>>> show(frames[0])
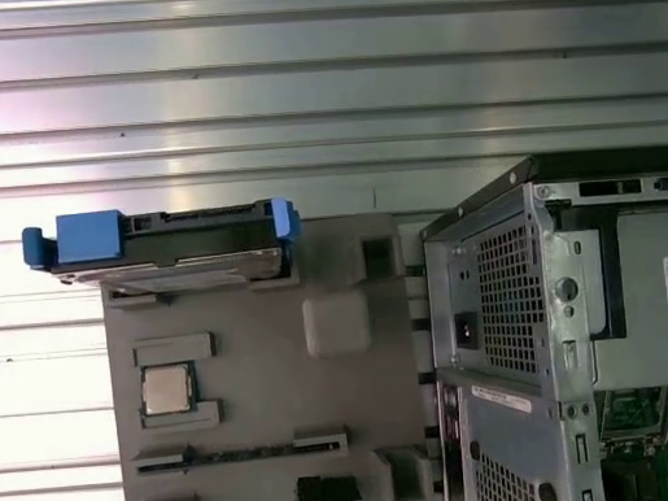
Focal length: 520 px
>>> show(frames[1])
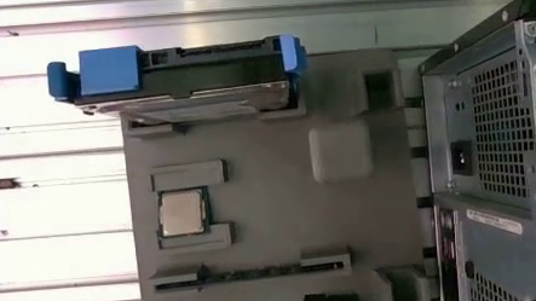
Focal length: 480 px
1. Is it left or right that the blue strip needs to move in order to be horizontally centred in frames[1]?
Right.
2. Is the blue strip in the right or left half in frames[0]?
Left.
